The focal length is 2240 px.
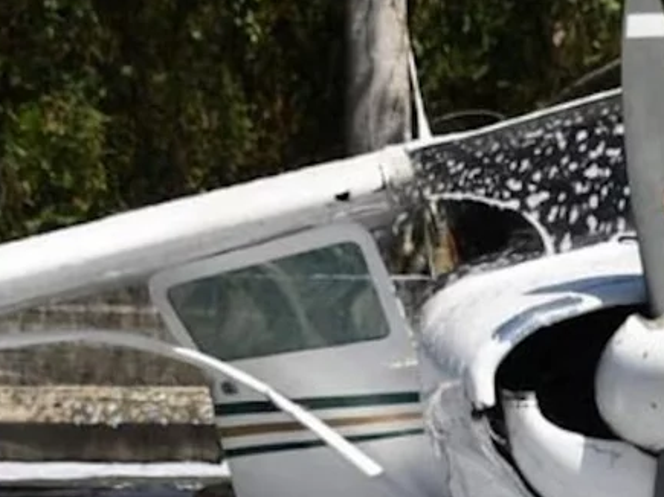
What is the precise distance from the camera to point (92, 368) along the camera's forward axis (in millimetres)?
13688

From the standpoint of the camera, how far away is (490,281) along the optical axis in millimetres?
7821

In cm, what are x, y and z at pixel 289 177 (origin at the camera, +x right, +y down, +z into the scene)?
(-17, -29, 913)

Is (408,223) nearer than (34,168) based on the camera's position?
Yes

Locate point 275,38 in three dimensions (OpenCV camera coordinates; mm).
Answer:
(-454, -1697, 18238)

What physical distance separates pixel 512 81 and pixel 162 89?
2818 millimetres

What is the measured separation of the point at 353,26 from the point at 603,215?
20.7 feet

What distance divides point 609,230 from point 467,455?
108 centimetres

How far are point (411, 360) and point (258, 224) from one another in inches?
32.6

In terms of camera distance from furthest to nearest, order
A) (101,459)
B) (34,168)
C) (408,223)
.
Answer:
(34,168)
(101,459)
(408,223)

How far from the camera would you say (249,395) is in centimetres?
942

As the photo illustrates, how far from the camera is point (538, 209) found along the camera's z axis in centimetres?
816

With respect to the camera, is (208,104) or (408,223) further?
(208,104)

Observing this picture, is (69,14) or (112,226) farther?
(69,14)

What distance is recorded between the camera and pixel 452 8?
17.8m

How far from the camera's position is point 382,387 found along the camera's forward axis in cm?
905

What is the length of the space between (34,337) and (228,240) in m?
1.08

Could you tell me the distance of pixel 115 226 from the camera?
357 inches

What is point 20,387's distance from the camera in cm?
1355

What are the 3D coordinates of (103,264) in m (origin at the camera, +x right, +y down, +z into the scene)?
(-0.90, 0.06, 8.91)

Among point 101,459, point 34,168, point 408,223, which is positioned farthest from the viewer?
point 34,168

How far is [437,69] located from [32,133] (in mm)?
3214

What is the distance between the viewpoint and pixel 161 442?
43.3 ft
